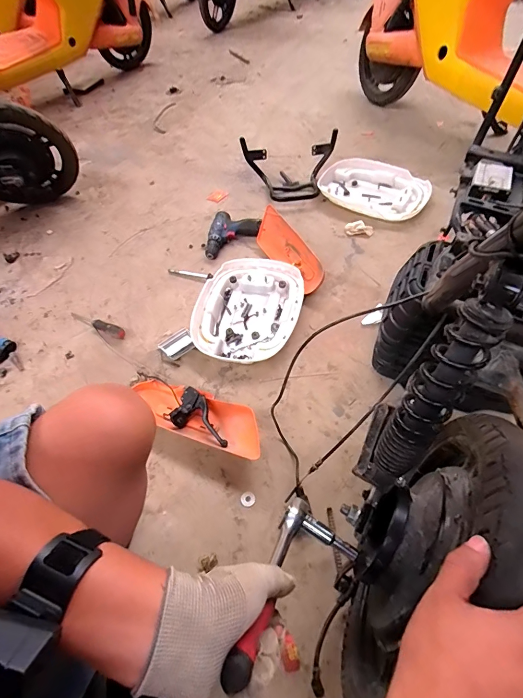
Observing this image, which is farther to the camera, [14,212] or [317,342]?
[14,212]

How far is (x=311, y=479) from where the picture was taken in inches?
28.83

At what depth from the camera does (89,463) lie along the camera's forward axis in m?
0.333

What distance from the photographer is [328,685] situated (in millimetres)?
553

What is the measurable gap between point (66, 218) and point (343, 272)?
0.993 metres

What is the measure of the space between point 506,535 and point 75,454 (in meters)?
0.375

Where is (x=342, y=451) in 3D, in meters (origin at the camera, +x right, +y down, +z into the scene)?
(0.168, 0.210, 0.758)

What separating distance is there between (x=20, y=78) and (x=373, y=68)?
160.2 cm

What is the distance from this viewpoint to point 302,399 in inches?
33.32

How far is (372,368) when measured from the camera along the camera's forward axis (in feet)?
2.948

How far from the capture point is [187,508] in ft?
2.367

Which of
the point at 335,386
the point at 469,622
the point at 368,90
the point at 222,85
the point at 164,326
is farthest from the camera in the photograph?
the point at 222,85

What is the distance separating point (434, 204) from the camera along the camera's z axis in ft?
4.111

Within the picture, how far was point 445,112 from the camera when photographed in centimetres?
174.1

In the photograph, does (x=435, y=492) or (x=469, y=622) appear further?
(x=435, y=492)

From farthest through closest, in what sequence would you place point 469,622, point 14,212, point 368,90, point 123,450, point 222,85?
1. point 222,85
2. point 368,90
3. point 14,212
4. point 123,450
5. point 469,622

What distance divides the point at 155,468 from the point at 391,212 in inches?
42.77

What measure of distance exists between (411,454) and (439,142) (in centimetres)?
166.9

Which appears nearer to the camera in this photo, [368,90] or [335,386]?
[335,386]

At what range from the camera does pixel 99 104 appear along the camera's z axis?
187.5 cm

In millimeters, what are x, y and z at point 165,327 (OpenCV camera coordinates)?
(-261, -59, 995)

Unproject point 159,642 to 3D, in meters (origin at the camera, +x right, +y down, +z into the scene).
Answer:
(-0.066, 0.190, 0.238)

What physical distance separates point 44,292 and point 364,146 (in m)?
1.395
